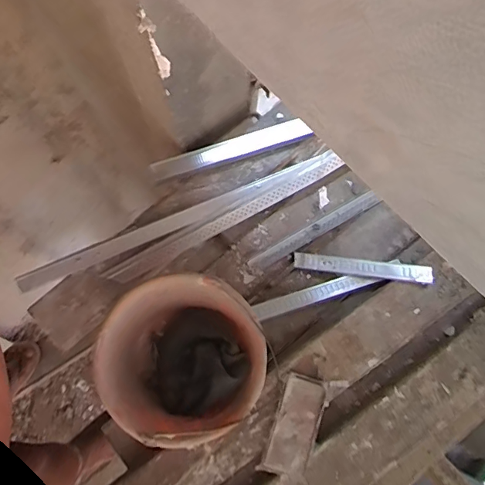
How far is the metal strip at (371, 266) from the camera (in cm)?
81.5
